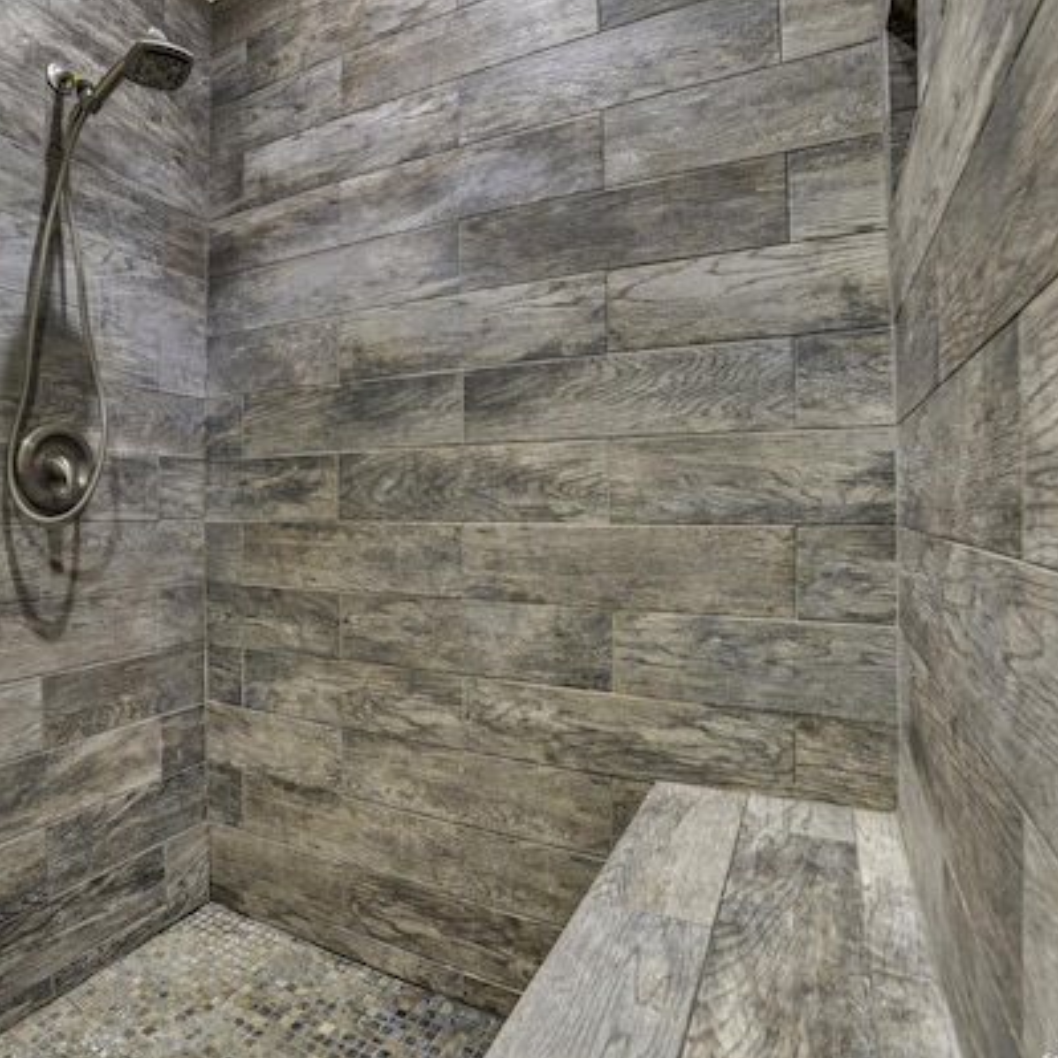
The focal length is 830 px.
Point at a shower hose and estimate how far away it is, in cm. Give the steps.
Position in the image: (54, 446)
Endpoints: (49, 521), (80, 102)
Span in pixels = sqrt((80 - 49)^2 + (521 - 102)^2) = 420 px
Physical span: about 78.2 cm
Distance = focal length * physical span / span in pixels = 830 * 78.2 / 420 = 154.5 cm
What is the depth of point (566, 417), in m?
1.452
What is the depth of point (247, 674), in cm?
180.9
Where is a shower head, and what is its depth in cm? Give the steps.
Position in the image: (144, 67)
Endpoints: (86, 99), (189, 51)
Span in pixels = sqrt((189 - 86)^2 + (99 - 51)^2) = 114 px
Physical span: about 19.9 cm
Distance = focal length * physical span / span in pixels = 830 * 19.9 / 114 = 144.9 cm
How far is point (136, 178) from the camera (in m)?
1.734
